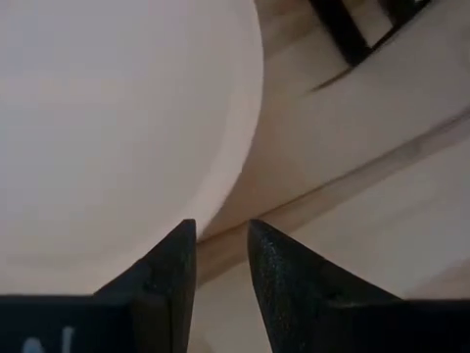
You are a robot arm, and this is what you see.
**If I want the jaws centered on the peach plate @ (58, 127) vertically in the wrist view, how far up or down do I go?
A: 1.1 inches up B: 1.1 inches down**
A

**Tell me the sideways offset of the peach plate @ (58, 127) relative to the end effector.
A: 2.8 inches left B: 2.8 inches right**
A

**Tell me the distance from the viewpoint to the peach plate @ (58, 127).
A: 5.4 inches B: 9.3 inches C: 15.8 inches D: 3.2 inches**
A

